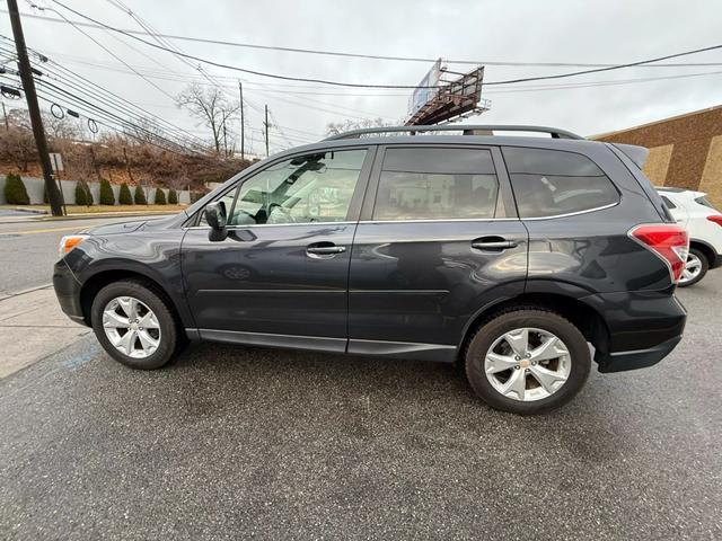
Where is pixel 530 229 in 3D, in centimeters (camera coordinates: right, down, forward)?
(105, -26, 199)

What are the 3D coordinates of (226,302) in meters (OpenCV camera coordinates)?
(-1.01, 0.24, 2.41)

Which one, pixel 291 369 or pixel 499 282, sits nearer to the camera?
pixel 499 282

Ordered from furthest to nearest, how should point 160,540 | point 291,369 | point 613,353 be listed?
point 291,369, point 613,353, point 160,540

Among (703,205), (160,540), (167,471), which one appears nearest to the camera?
(160,540)

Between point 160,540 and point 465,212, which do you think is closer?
point 160,540

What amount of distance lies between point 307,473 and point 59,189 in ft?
77.5

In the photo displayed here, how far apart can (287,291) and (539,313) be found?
171 cm

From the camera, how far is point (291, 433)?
6.66ft

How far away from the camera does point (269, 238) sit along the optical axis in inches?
88.7

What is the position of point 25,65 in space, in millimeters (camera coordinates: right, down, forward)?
(-14525, -8861, 13852)

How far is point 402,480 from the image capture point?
5.62 feet

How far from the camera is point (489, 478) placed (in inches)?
68.5

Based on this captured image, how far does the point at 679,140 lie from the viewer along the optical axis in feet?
38.7

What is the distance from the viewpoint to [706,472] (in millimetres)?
1773

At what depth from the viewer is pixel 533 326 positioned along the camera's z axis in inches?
82.1

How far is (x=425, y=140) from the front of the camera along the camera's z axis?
2.27m

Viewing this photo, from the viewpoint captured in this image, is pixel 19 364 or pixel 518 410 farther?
pixel 19 364

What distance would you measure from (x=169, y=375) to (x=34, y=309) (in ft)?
9.43

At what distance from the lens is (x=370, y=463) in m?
1.82

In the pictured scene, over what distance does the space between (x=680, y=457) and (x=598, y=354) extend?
0.66m

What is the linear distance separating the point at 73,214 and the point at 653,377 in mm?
24894

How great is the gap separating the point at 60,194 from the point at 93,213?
3603mm
